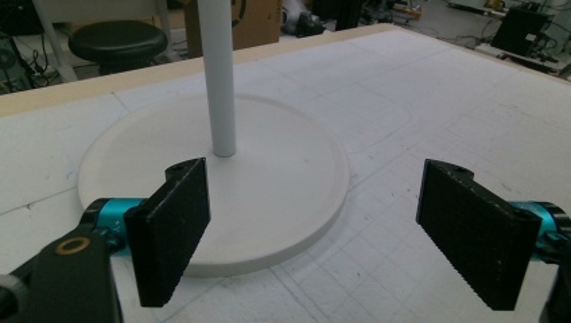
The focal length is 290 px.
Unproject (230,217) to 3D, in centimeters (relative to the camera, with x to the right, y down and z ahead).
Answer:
(-3.6, 3.7, 19.2)

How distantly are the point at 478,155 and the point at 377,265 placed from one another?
195 millimetres

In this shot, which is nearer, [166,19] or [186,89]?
[186,89]

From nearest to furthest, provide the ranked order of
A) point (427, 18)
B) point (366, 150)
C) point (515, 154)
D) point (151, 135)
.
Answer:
1. point (151, 135)
2. point (366, 150)
3. point (515, 154)
4. point (427, 18)

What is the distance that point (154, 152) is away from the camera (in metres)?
0.235

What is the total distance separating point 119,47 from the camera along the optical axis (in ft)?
3.124

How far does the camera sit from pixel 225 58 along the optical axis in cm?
18.9

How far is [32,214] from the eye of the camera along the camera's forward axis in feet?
0.626

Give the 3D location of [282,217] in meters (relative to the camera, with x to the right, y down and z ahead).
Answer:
(-0.002, 0.037, 0.197)

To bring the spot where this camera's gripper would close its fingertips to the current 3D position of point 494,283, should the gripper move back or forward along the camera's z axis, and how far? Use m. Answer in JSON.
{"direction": "back", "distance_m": 0.044}

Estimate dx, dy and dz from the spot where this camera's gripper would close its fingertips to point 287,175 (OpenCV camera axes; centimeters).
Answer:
(-0.8, 0.3, 11.6)

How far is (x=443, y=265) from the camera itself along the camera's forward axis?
192mm

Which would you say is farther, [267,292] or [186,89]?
[186,89]

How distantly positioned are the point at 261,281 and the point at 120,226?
0.369 feet

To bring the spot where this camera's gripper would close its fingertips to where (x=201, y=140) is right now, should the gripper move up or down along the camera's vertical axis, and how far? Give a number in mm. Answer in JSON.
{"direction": "up", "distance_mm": 26}

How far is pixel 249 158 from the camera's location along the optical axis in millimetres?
242

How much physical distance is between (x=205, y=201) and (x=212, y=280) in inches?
3.42

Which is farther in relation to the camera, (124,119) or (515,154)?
(515,154)

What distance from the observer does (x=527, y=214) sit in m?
0.066

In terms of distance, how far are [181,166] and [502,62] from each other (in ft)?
2.241

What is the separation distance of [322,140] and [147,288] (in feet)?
0.714

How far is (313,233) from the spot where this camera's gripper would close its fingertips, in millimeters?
86

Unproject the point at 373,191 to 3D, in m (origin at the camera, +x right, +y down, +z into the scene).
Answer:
(0.072, 0.025, 0.241)

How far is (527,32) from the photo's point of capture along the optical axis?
8.165 ft

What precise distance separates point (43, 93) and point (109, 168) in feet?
0.606

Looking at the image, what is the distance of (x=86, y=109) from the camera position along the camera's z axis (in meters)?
0.293

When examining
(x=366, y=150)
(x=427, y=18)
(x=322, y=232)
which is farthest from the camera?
(x=427, y=18)
